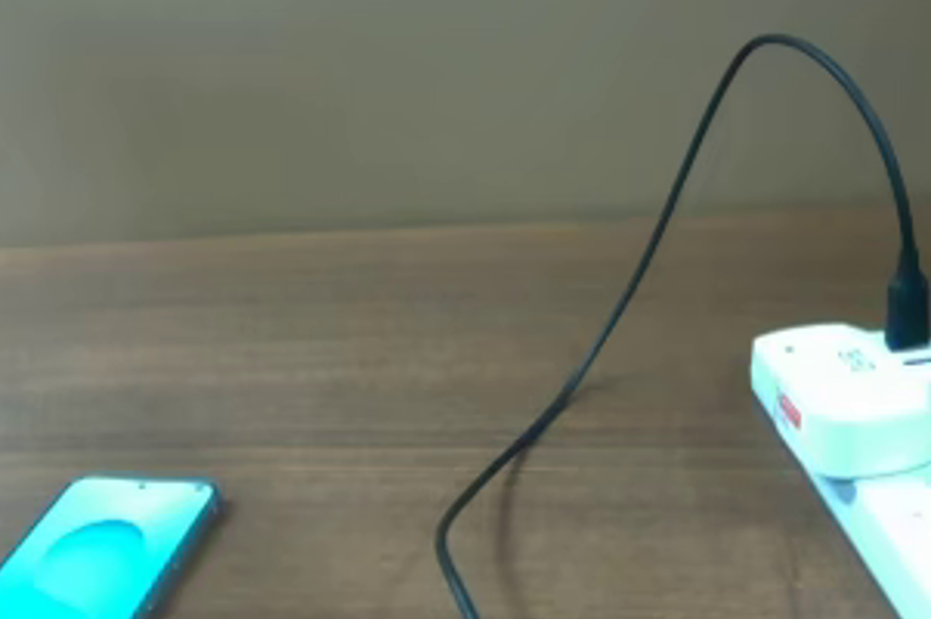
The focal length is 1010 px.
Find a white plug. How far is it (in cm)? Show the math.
Pixel: (873, 406)
Endpoints: (872, 332), (872, 475)
Apparent size = 475 - 332 = 143 px
Real size ≈ 5.2 cm
Distance from the camera = focal length * real size / apparent size = 1010 * 5.2 / 143 = 36.7 cm
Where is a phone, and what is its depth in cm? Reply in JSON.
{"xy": [78, 583], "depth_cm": 36.6}
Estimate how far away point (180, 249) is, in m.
0.651
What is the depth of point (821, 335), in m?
0.435
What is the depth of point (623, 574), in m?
0.354
